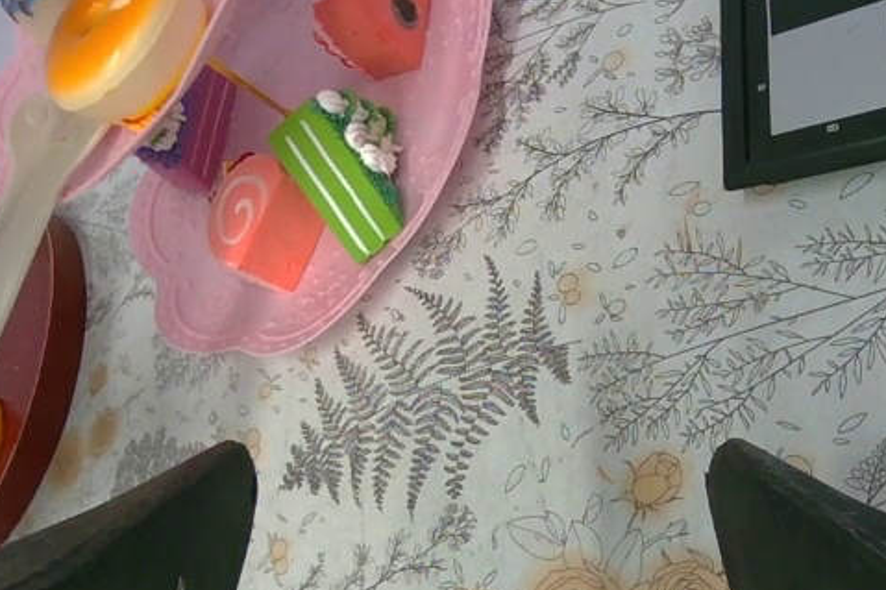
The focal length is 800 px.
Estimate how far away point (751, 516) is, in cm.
12.7
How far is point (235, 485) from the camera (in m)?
0.139
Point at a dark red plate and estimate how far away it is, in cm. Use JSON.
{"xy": [37, 383], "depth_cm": 48.6}
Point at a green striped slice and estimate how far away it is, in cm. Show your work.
Pixel: (322, 165)
Edges: (285, 118), (385, 244)
Apparent size = √((385 − 285)² + (244 − 118)²) = 161 px
True size ≈ 7.1 cm
Depth = focal length × true size / apparent size = 800 × 7.1 / 161 = 35.3 cm
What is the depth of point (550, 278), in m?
0.310
